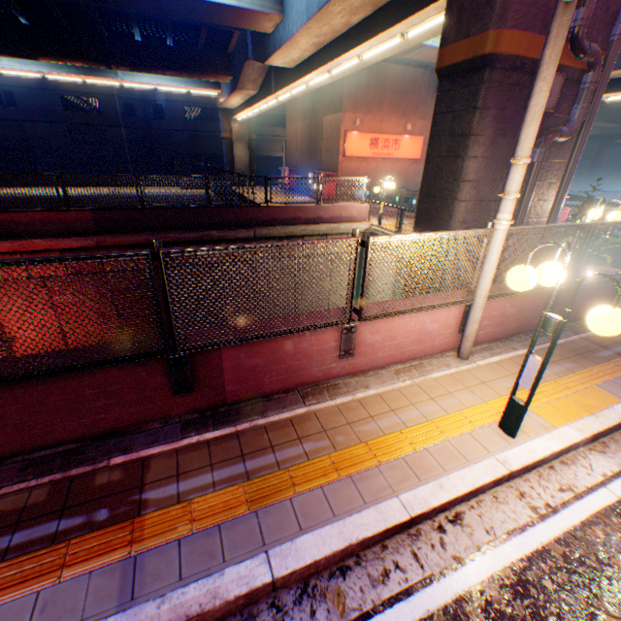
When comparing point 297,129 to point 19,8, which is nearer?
point 19,8

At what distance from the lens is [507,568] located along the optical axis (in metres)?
2.84

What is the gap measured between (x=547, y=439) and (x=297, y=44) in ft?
47.5

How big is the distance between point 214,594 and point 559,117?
30.3ft

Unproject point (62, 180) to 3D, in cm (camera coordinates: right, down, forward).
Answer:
(-872, -456, 1092)

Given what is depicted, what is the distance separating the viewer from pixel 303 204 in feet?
47.5

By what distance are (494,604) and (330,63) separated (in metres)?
14.9

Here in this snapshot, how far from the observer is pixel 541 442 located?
153 inches

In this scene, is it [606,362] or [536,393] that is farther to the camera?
[606,362]

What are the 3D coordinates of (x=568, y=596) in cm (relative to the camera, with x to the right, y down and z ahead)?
(221, 245, 267)

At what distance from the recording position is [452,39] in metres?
5.79

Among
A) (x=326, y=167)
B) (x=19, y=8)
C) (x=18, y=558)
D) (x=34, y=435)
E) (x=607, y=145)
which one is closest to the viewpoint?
(x=18, y=558)

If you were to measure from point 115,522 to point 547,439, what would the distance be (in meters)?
4.94

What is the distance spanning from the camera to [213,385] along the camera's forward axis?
4039 millimetres

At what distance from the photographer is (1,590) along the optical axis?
241 cm

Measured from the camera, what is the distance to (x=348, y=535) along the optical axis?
285cm

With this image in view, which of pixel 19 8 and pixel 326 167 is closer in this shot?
pixel 19 8

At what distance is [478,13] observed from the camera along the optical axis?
17.3 ft

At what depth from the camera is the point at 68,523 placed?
2.87 meters

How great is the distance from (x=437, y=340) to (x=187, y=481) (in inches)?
168

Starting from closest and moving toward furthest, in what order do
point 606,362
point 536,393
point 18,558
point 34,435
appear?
point 18,558
point 34,435
point 536,393
point 606,362

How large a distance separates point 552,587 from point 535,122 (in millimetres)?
4947

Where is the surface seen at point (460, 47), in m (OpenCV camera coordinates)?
(2.73, -4.80, 5.66)
